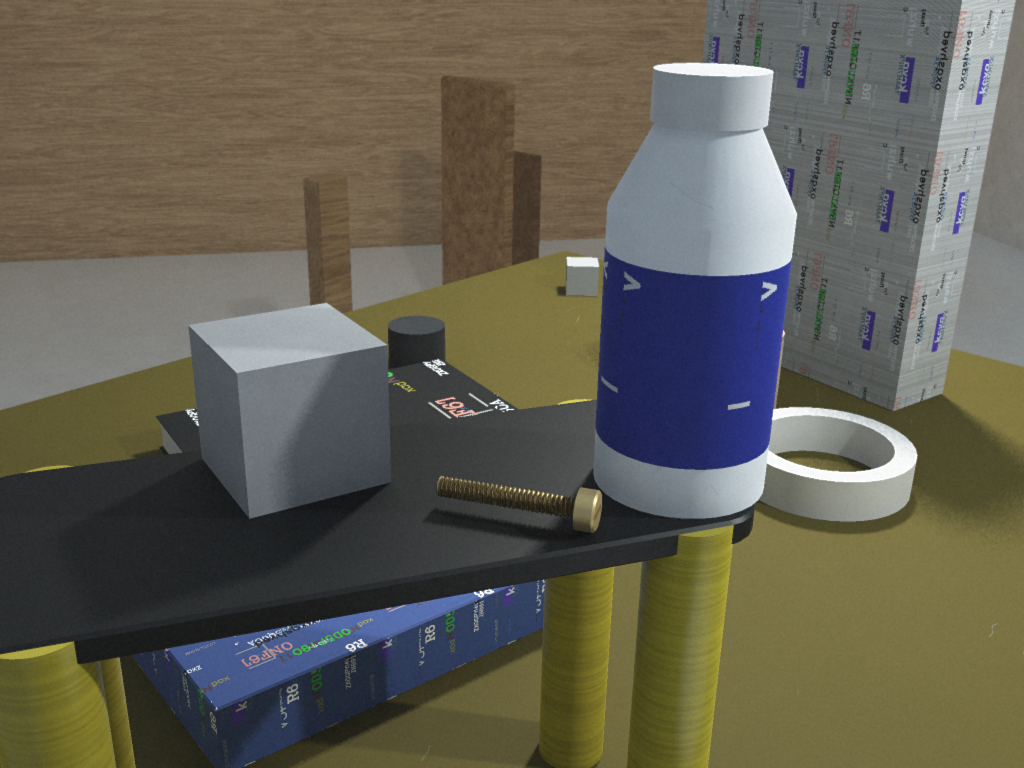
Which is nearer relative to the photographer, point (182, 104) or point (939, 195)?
point (939, 195)

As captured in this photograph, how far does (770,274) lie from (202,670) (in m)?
0.263

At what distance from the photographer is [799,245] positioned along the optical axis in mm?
755

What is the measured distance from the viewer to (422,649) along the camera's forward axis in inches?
17.31

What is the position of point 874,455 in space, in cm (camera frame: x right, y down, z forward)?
(21.6, 4.3, 63.7)

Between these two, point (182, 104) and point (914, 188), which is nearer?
point (914, 188)

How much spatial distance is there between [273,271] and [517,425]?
353.9cm

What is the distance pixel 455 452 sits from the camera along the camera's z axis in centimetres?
32.8

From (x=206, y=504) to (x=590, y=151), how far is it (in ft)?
12.990

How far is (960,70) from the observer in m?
0.641

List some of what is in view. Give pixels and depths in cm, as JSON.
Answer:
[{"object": "cube", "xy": [291, 406], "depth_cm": 28.4}, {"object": "cap", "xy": [415, 340], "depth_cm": 75.4}]

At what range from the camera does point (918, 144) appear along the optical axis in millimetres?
663

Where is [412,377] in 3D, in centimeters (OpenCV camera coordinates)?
(-6.5, -0.4, 70.5)

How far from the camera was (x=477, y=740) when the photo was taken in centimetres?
41.6

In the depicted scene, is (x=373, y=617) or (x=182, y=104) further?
(x=182, y=104)

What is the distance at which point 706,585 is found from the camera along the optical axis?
0.292 metres

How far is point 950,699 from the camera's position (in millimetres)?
444

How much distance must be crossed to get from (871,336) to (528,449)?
18.08 inches
